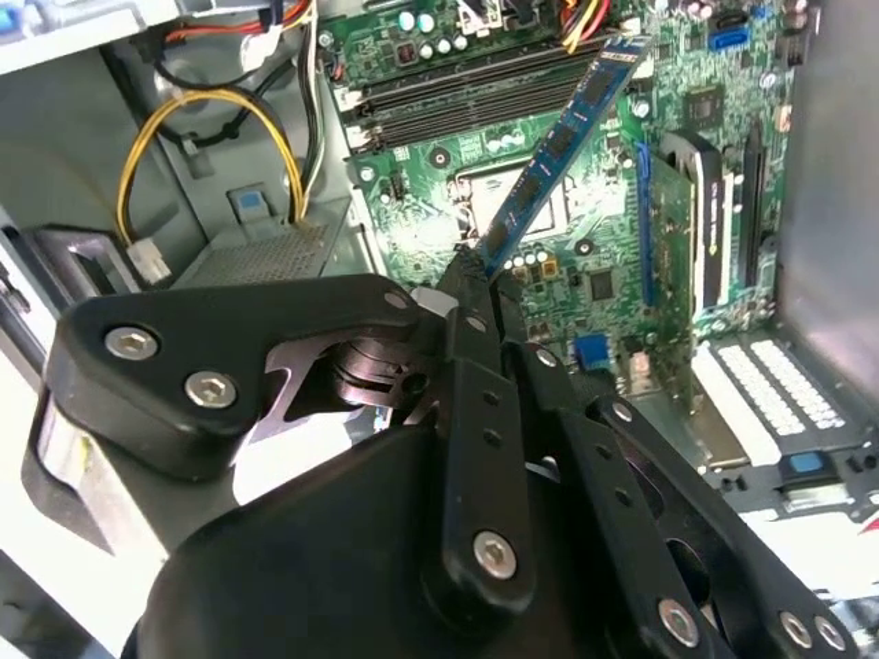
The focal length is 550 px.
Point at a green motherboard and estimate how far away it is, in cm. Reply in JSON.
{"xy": [447, 102], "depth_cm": 28.9}
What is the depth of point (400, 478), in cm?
7.6
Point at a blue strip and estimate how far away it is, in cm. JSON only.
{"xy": [621, 55], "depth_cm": 14.7}
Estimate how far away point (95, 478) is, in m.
0.071
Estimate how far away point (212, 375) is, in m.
0.074
